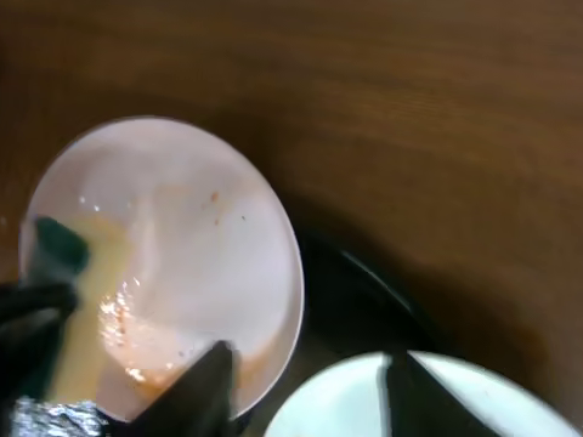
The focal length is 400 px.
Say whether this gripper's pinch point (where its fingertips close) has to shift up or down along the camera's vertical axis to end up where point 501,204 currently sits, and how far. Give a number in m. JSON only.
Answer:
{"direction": "up", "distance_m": 0.042}

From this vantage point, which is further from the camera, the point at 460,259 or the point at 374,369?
the point at 460,259

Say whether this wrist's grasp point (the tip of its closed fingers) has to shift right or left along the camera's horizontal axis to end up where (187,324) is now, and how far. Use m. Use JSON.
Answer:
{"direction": "left", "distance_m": 0.067}

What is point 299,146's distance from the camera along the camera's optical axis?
0.257m

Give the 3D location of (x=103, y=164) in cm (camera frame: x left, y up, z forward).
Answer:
(11.0, 3.2, 23.5)

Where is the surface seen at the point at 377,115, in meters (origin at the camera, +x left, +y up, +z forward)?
(-0.054, 0.064, 0.244)

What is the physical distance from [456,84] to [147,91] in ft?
0.711

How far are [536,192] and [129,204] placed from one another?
0.236 meters

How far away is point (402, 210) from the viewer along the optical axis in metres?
0.234

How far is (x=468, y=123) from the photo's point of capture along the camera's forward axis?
22.8 cm

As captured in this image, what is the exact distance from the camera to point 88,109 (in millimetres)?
312

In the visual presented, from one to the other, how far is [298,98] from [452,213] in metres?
0.122

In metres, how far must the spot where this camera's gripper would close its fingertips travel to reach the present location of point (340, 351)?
0.145

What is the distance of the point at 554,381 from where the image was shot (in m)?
0.201

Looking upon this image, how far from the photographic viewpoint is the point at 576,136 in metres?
0.210

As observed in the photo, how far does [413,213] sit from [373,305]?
0.195ft

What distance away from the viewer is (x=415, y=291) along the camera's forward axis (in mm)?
227

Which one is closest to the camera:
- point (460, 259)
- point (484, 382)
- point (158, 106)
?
point (484, 382)

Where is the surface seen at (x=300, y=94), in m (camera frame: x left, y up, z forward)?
(-0.006, 0.083, 0.261)

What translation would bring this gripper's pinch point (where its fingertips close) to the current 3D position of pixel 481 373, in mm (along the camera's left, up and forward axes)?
(-82, -35, 79)

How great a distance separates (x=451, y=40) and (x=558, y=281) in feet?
0.502

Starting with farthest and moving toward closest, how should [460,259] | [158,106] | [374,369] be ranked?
[158,106]
[460,259]
[374,369]

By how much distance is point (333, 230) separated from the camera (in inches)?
9.62

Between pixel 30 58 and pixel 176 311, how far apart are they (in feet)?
0.848

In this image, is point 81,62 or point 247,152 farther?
point 81,62

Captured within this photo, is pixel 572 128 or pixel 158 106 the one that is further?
pixel 158 106

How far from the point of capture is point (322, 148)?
0.253m
